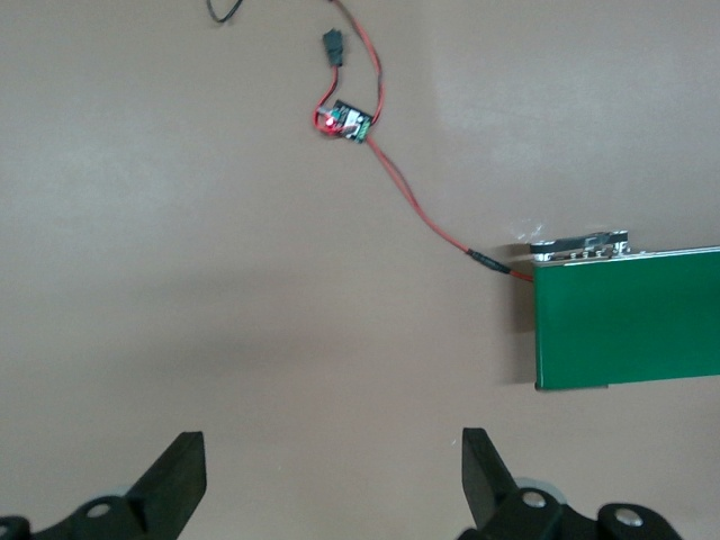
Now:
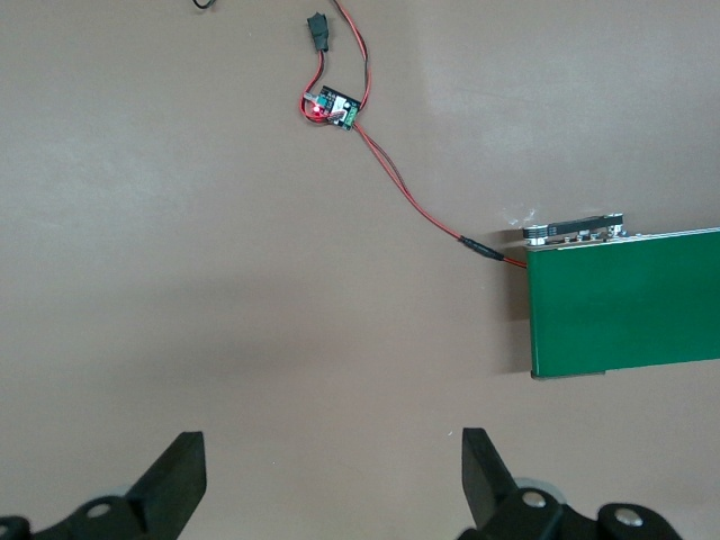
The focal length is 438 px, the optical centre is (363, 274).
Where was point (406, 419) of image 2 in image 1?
[411, 427]
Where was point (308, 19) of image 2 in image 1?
[324, 35]
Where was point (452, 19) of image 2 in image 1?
[465, 37]
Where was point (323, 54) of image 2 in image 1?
[337, 69]
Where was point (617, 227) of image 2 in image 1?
[621, 244]
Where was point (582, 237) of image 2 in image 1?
[587, 254]
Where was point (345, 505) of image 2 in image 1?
[349, 511]
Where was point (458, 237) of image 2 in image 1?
[466, 250]
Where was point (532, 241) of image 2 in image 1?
[539, 256]
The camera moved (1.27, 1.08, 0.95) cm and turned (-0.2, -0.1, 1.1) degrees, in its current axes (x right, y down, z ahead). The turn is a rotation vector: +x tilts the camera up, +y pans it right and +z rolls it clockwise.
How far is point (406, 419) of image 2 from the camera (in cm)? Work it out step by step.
Match in image 1: (411, 427)
Lens distortion: small
With the camera's turn undone = (411, 427) rotated by (0.2, 0.1, -1.1) degrees = (415, 424)
Shift in x = 415 - 406 = 9 px, too small to triangulate
Depth by eye: about 59.1 cm
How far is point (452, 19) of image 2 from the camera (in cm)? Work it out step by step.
Match in image 1: (465, 37)
Lens distortion: small
With the camera's turn undone = (465, 37) rotated by (0.2, 0.1, -1.1) degrees = (461, 33)
Shift in y = 33 - 19 = 14 px
Pixels from centre = 33 - 274 = -241 px
Depth = (focal length * move down - pixels from centre * move ahead) / shift = (438 * 1.08 - (-241) * 0.95) / 14 = (473.04 - (-228.95)) / 14 = 701.99 / 14 = 50.1 cm
